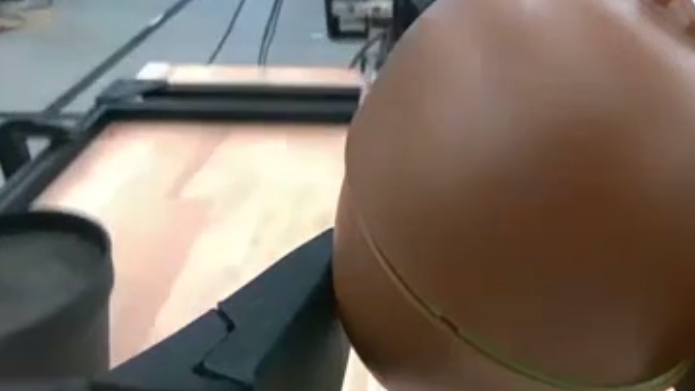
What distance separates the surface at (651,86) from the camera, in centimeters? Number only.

6.2

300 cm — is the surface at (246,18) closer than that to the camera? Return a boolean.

false

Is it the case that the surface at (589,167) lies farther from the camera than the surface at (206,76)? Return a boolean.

false

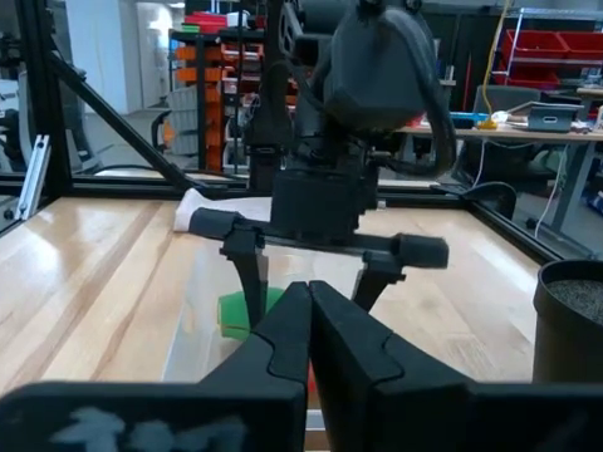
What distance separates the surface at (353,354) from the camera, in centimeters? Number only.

6.7

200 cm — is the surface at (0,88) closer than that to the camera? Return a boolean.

false

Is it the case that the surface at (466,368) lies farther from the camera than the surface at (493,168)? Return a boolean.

false

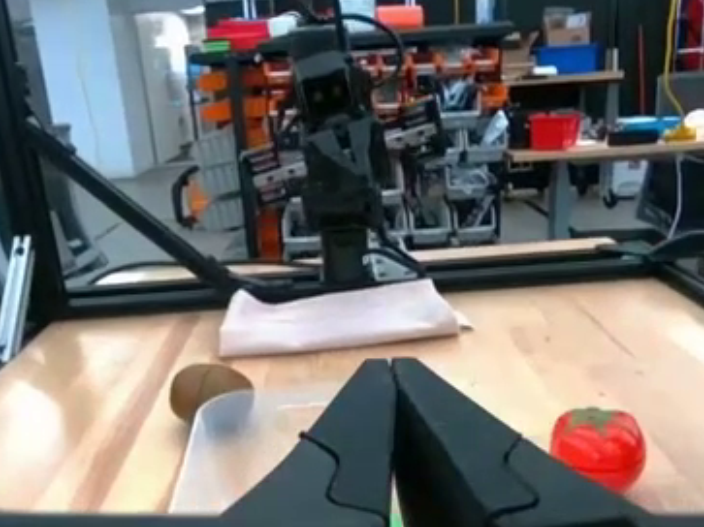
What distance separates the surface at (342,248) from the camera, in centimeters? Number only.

71.9

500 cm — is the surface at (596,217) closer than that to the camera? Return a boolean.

true

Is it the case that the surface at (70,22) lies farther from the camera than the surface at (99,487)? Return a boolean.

true

